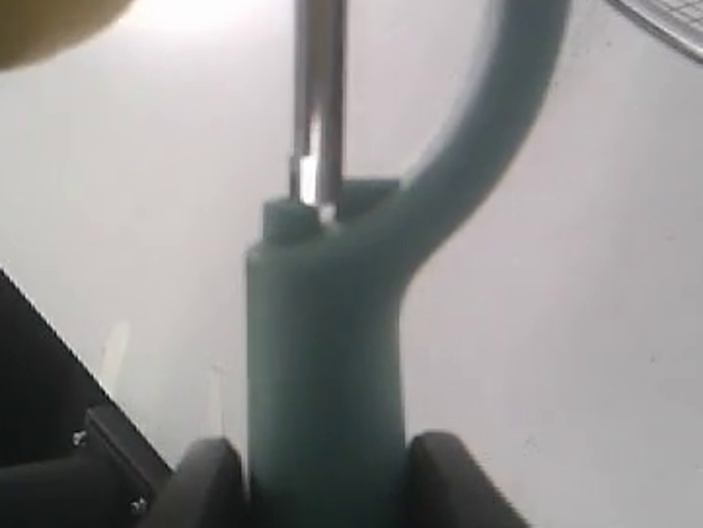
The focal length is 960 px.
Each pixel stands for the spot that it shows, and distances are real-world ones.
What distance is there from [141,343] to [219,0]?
184mm

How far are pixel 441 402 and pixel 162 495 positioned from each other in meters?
0.29

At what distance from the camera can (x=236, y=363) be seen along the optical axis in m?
0.46

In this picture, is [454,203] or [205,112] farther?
[205,112]

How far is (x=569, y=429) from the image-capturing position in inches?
13.40

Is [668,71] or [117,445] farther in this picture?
[117,445]

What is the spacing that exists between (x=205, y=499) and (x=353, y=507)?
17 mm

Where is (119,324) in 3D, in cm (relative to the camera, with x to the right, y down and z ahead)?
(-13.0, 3.4, 53.2)

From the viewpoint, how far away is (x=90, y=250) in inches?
22.00

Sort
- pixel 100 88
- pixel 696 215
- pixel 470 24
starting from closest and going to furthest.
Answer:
pixel 696 215
pixel 470 24
pixel 100 88

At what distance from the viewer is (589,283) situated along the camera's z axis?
337 mm

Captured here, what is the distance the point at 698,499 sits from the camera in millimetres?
308

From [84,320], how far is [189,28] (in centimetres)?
18.4

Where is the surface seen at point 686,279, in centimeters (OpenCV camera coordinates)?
(10.6, 0.5, 31.2)

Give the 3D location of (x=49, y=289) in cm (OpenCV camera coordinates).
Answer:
(-18.9, 1.6, 59.2)

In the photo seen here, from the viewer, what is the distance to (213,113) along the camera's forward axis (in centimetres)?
48.0

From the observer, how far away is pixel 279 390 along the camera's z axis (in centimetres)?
10.5

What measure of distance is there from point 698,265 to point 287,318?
0.24m

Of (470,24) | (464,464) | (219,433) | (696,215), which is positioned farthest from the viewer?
(219,433)

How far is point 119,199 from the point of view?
0.54 metres

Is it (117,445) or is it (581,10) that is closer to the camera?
(581,10)

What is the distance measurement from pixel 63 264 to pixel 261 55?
210 mm

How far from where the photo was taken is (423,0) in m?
0.40
